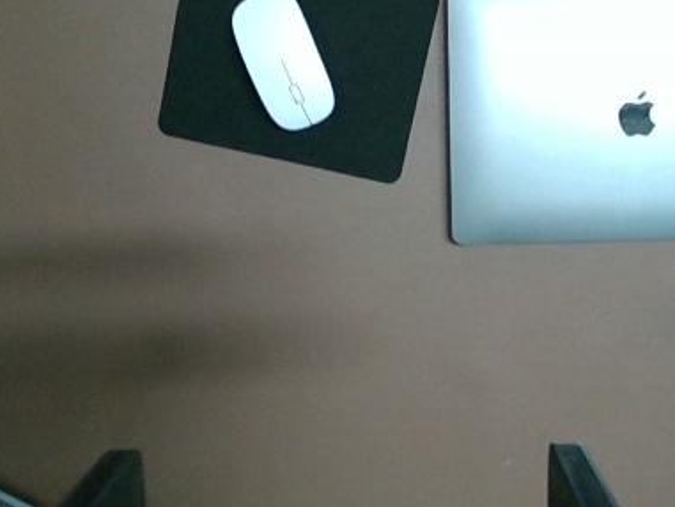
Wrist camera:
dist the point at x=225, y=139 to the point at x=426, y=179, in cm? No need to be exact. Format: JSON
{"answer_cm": 17}
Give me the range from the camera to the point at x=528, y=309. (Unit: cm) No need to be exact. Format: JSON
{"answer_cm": 58}
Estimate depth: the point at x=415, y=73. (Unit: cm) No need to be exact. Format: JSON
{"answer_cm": 55}
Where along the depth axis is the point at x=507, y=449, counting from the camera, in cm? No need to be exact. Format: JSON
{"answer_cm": 61}
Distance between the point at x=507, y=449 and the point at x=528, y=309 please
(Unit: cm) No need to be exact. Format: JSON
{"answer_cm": 13}
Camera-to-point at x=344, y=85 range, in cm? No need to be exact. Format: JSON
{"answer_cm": 56}
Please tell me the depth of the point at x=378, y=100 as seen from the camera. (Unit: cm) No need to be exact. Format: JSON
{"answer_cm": 56}
